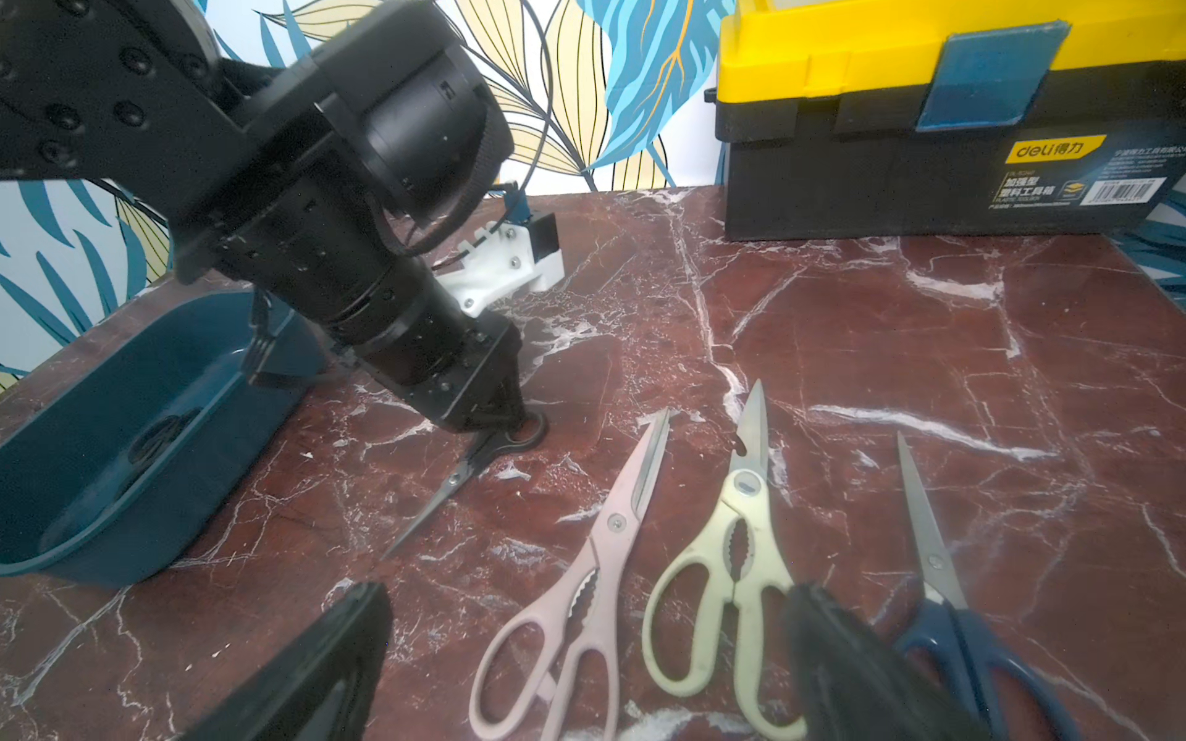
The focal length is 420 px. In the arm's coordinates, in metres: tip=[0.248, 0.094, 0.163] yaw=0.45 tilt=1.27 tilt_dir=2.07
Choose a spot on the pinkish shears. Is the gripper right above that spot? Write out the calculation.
Pinkish shears: at (598, 565)
Going straight down, the gripper lands at: (634, 723)
Error right in the picture ≈ -0.015 m
Error up in the picture ≈ 0.067 m
Picture right, in the arm's axes = (cos(yaw), sin(yaw)) = (cos(0.45), sin(0.45)) = (0.900, 0.435)
Picture up, in the arm's axes = (-sin(yaw), cos(yaw)) = (-0.435, 0.900)
Move = error right × picture right + error up × picture up = -0.015 × (0.900, 0.435) + 0.067 × (-0.435, 0.900) = (-0.043, 0.054) m
New position = tip + move = (0.248, 0.094) + (-0.043, 0.054) = (0.205, 0.148) m
Distance to move = √((-0.043)² + 0.054²) = 0.069 m
Lined up (within 0.02 m)? 0.069 ≥ 0.02, so no
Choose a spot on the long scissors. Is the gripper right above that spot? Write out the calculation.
Long scissors: at (936, 565)
Going straight down, the gripper lands at: (634, 723)
Error right in the picture ≈ 0.162 m
Error up in the picture ≈ 0.057 m
Picture right, in the arm's axes = (cos(yaw), sin(yaw)) = (cos(0.45), sin(0.45)) = (0.900, 0.435)
Picture up, in the arm's axes = (-sin(yaw), cos(yaw)) = (-0.435, 0.900)
Move = error right × picture right + error up × picture up = 0.162 × (0.900, 0.435) + 0.057 × (-0.435, 0.900) = (0.121, 0.122) m
New position = tip + move = (0.248, 0.094) + (0.121, 0.122) = (0.369, 0.216) m
Distance to move = √(0.121² + 0.122²) = 0.172 m
Lined up (within 0.02 m)? 0.172 ≥ 0.02, so no
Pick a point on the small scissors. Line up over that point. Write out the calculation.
Small scissors: at (479, 459)
Going straight down, the gripper lands at: (634, 723)
Error right in the picture ≈ -0.105 m
Error up in the picture ≈ 0.146 m
Picture right, in the arm's axes = (cos(yaw), sin(yaw)) = (cos(0.45), sin(0.45)) = (0.900, 0.435)
Picture up, in the arm's axes = (-sin(yaw), cos(yaw)) = (-0.435, 0.900)
Move = error right × picture right + error up × picture up = -0.105 × (0.900, 0.435) + 0.146 × (-0.435, 0.900) = (-0.158, 0.086) m
New position = tip + move = (0.248, 0.094) + (-0.158, 0.086) = (0.090, 0.180) m
Distance to move = √((-0.158)² + 0.086²) = 0.180 m
Lined up already (within 0.02 m)? 0.180 ≥ 0.02, so no
